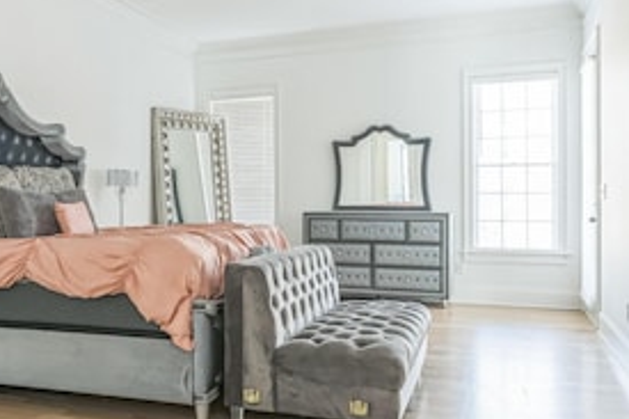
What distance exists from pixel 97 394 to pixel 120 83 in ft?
12.4

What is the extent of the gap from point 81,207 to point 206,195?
2.75 metres

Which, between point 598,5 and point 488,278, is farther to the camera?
point 488,278

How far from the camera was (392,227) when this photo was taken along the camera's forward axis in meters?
6.86

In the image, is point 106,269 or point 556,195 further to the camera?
point 556,195

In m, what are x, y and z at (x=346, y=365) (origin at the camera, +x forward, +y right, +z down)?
(3.01, 0.12, 0.68)

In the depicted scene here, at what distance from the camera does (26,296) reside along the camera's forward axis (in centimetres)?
334

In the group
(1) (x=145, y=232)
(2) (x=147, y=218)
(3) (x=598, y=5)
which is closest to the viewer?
(1) (x=145, y=232)

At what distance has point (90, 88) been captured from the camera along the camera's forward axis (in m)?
5.90

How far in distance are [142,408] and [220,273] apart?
2.67 feet

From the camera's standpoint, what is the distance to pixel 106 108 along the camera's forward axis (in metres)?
6.15

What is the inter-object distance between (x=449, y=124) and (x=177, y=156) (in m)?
2.82

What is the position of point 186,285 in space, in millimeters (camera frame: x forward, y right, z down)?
(3087, -604, 348)

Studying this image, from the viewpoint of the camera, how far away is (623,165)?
458 centimetres

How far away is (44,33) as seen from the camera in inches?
208

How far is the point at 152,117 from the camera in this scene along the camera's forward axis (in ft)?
22.5

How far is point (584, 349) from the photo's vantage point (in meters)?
5.00

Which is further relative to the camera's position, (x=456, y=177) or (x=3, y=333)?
(x=456, y=177)

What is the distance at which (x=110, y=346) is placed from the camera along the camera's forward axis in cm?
321

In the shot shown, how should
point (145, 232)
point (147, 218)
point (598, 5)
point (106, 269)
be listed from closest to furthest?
1. point (106, 269)
2. point (145, 232)
3. point (598, 5)
4. point (147, 218)

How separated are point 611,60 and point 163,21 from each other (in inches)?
164

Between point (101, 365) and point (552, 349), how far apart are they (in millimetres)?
3190

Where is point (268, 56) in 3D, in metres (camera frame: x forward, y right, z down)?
(7.71, -0.56, -1.73)
